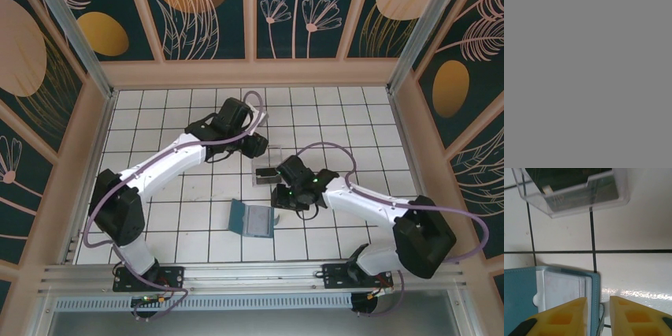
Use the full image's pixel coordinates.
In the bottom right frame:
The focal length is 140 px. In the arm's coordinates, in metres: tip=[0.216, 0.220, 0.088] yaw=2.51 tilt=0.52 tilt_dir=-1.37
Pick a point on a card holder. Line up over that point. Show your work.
Card holder: at (512, 302)
Where the gripper would land: (623, 273)
Gap right in the picture ≈ -0.145 m
Gap up in the picture ≈ -0.043 m
Picture right, in the arm's axes = (cos(yaw), sin(yaw)) = (cos(2.51), sin(2.51)) = (-0.807, 0.590)
Picture up, in the arm's axes = (-sin(yaw), cos(yaw)) = (-0.590, -0.807)
Move = gap right × picture right + gap up × picture up = -0.145 × (-0.807, 0.590) + (-0.043) × (-0.590, -0.807) = (0.142, -0.051) m
Target = tip + move = (0.216, 0.220) + (0.142, -0.051) = (0.358, 0.169) m
Distance to move = √(0.142² + (-0.051)²) = 0.151 m
Lined up already (within 0.02 m)? 0.151 ≥ 0.02, so no
